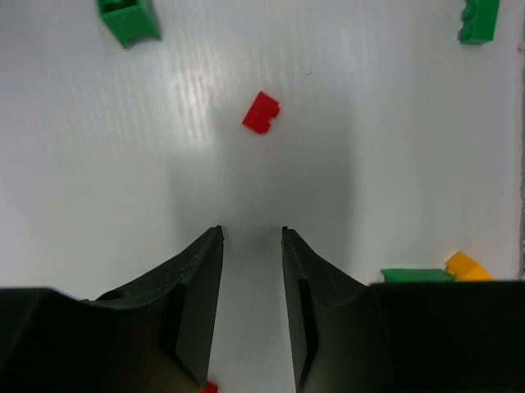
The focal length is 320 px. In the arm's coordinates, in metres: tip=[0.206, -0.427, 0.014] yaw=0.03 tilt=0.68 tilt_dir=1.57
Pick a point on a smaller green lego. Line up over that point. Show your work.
Smaller green lego: pixel (130, 20)
Spot straight below the gripper: (251, 234)
Error right in the picture ≈ -0.041 m
Error up in the picture ≈ 0.088 m
Picture right, in the arm's axes = (cos(yaw), sin(yaw)) = (cos(0.03), sin(0.03)) = (1.000, 0.030)
Picture up, in the arm's axes = (-sin(yaw), cos(yaw)) = (-0.030, 1.000)
Move = error right · picture right + error up · picture up = -0.041 · (1.000, 0.030) + 0.088 · (-0.030, 1.000) = (-0.044, 0.087) m
Goal = tip + move = (0.206, -0.427) + (-0.044, 0.087) = (0.162, -0.340) m
Distance to move = √((-0.044)² + 0.087²) = 0.097 m
Lined up before the move (within 0.02 m)? 0.097 ≥ 0.02, so no
